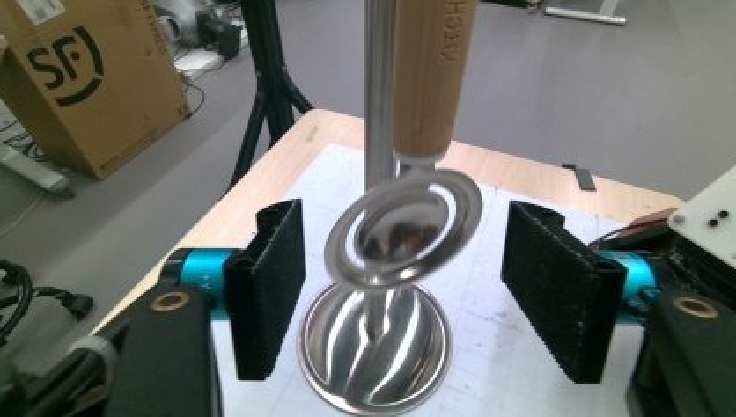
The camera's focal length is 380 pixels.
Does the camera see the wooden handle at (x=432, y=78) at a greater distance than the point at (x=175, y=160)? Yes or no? No.
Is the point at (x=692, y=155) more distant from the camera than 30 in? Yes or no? Yes.
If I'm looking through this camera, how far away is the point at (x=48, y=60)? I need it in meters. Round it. 1.14 m.
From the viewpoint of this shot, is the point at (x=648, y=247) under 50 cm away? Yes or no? Yes.
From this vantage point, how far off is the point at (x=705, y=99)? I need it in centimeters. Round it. 185 cm.
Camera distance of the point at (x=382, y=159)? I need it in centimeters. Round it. 21 cm.
